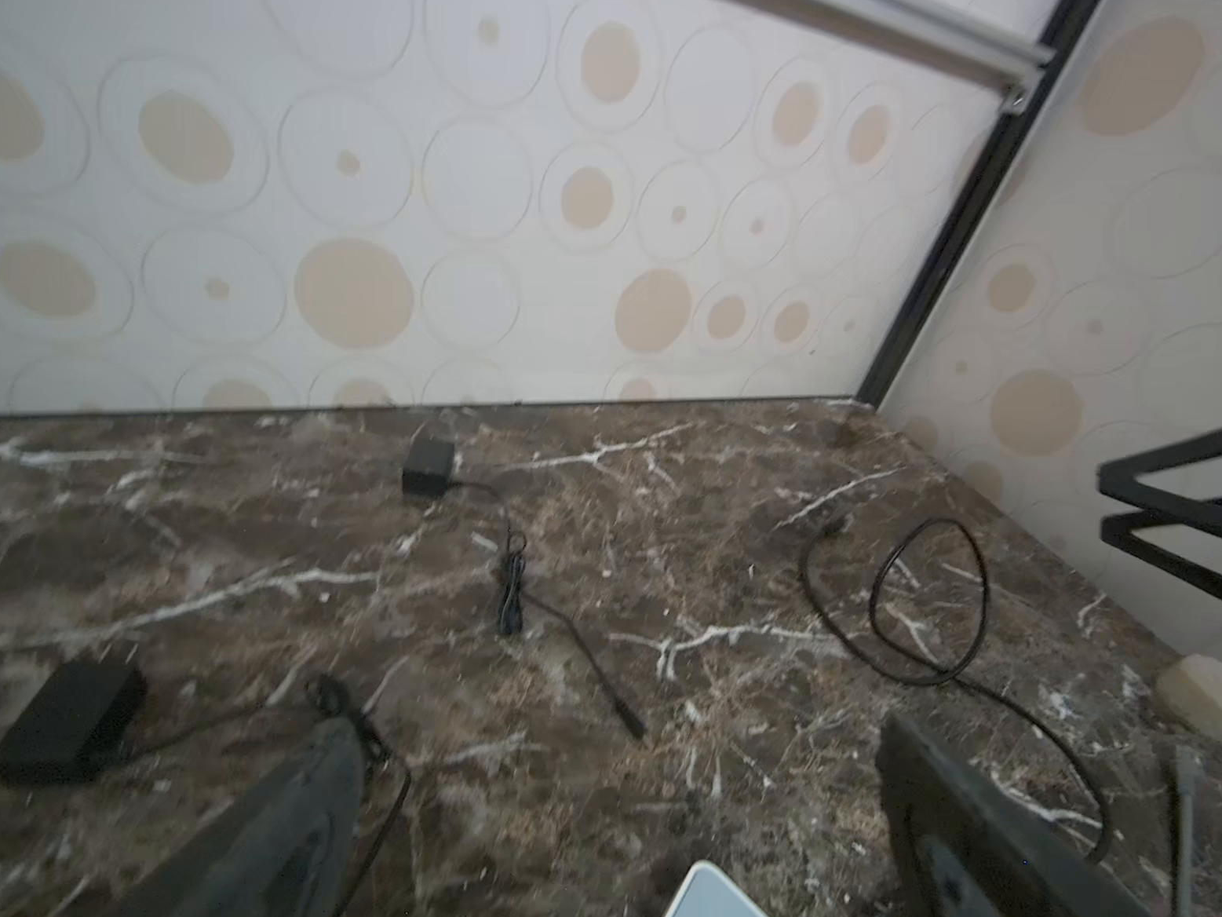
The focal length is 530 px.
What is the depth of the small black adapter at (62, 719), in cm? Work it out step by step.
Real size ≈ 4.5 cm
Edge pixels: (33, 697), (110, 755)
Size in the image = sqrt((110 - 33)^2 + (755 - 697)^2) = 96 px
Distance = focal length * real size / size in the image = 530 * 4.5 / 96 = 24.8 cm
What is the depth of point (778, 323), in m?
0.741
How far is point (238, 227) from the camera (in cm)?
45.0
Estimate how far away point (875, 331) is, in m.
0.817
